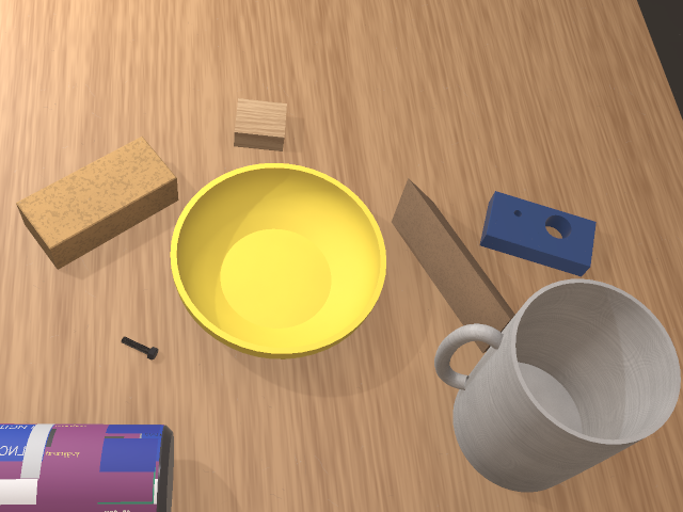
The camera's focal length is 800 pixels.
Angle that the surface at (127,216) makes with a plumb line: 0 degrees
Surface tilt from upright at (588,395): 1 degree
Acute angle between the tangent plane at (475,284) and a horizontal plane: 89 degrees
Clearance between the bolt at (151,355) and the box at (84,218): 7.0 cm
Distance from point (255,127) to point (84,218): 14.9 cm
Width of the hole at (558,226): 2.1 cm
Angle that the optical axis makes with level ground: 61 degrees
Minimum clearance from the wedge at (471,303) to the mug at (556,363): 0.7 cm
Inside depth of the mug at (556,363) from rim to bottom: 12.3 cm
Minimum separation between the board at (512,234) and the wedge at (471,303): 1.0 cm
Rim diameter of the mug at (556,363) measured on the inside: 9.1 cm
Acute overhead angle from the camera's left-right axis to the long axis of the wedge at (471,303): 59 degrees
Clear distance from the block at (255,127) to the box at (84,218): 6.3 cm
